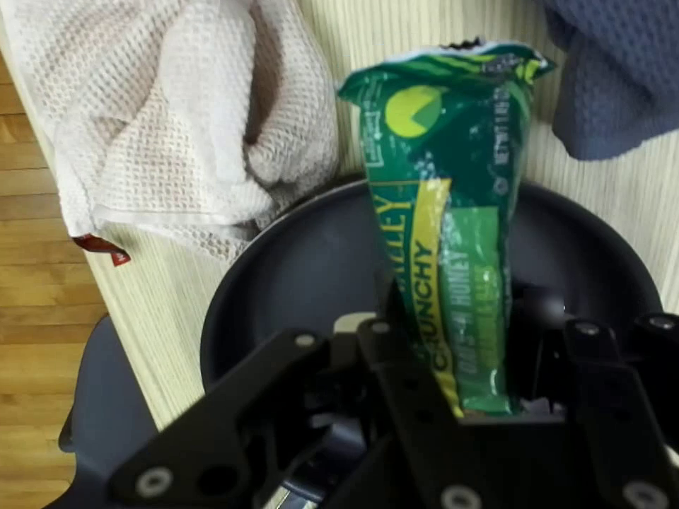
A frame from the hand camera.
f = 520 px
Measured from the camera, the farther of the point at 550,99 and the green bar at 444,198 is the point at 550,99.
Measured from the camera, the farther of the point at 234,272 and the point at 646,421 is the point at 234,272.
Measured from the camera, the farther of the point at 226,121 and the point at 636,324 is the point at 226,121.
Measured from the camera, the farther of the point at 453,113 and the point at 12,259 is the point at 12,259.
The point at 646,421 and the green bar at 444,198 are 61 mm apart.
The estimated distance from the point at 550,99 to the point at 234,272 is 204 mm.
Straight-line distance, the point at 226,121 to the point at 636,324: 183 mm.
